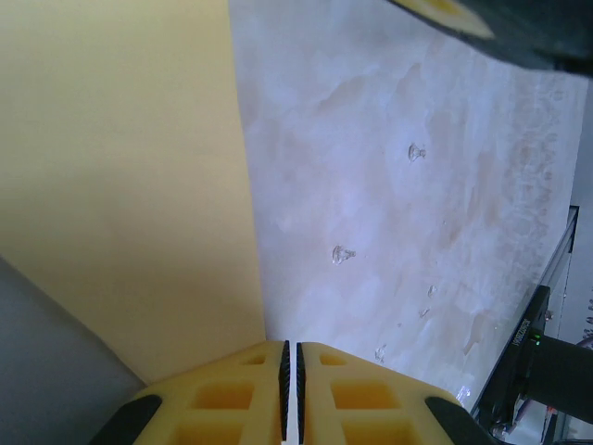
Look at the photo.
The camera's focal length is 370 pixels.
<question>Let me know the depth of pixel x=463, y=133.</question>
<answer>Around 16.7cm.</answer>
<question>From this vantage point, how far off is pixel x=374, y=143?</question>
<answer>That's 11.5cm.</answer>
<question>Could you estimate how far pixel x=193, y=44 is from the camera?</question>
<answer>6.6cm.</answer>
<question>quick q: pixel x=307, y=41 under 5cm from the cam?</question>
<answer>Nope.</answer>
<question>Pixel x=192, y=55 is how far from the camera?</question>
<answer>It's roughly 6.6cm from the lens.</answer>
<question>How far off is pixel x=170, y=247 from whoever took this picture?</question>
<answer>7.0cm, roughly.</answer>
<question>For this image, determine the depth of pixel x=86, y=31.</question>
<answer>5.4cm.</answer>
